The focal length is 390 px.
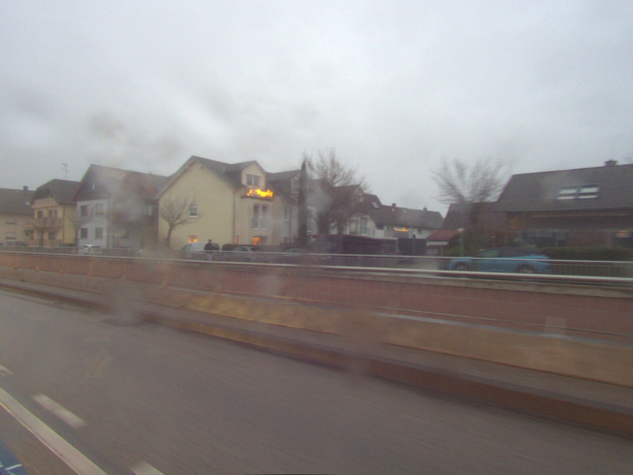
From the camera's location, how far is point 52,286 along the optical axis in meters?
12.5

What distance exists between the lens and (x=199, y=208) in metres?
35.8

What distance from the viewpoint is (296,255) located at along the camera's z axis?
17693 millimetres

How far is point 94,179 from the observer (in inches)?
1799

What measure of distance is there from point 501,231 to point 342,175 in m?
13.1

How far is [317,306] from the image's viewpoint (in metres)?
16.7

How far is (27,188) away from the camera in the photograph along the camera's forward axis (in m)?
73.6

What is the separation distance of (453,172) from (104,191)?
42.0m

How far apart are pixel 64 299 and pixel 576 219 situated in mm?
33249

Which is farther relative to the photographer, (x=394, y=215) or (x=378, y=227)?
(x=394, y=215)

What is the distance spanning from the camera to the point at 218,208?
3459 cm

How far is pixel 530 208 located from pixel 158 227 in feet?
108

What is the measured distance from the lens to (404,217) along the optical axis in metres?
68.9

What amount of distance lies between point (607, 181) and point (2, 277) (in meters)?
37.7

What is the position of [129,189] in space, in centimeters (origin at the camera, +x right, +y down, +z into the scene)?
(-2227, -562, 4576)

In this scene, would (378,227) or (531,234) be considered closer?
(531,234)

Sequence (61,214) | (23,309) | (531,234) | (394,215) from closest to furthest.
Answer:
1. (23,309)
2. (531,234)
3. (61,214)
4. (394,215)

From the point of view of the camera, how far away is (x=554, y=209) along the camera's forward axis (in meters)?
29.6

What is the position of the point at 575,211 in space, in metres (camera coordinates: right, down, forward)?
(18.22, -1.79, 28.95)

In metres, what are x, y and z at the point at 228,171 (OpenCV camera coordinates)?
(-8.15, -5.90, 35.89)

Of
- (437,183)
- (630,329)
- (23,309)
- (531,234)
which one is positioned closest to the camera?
(23,309)

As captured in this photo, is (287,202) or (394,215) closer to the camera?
(287,202)

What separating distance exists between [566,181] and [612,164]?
178 inches
